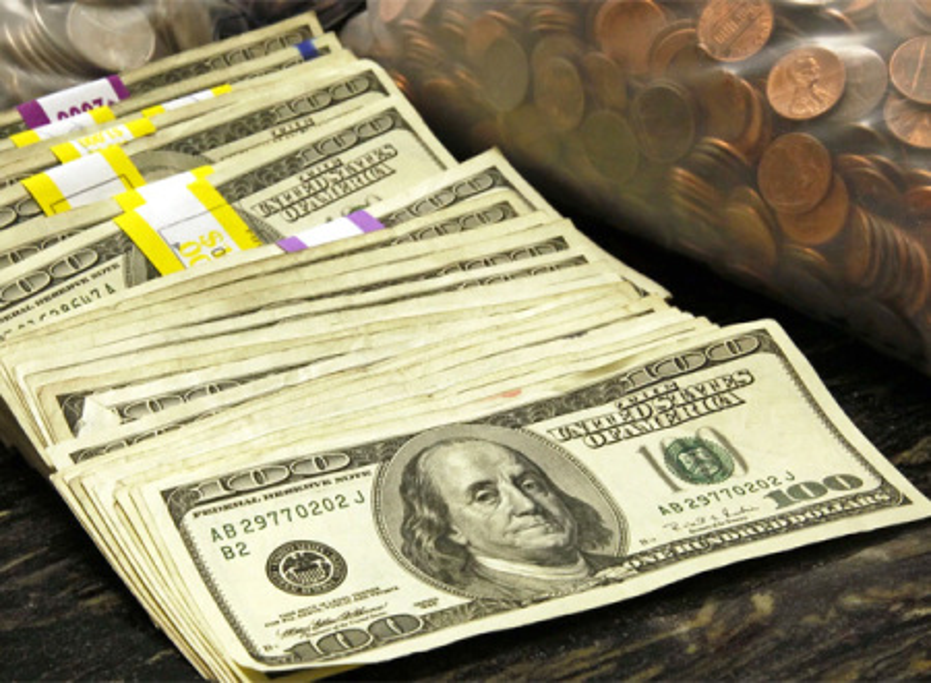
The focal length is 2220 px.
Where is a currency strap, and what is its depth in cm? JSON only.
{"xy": [185, 224], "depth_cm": 61.0}
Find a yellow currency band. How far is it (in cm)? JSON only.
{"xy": [166, 251], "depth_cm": 60.3}
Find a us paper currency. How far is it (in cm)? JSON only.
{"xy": [303, 309], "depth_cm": 57.8}
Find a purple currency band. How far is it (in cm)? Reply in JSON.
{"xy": [40, 114], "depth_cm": 65.4}
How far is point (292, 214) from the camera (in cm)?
62.8
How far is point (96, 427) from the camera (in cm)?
54.1
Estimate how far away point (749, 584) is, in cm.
51.0
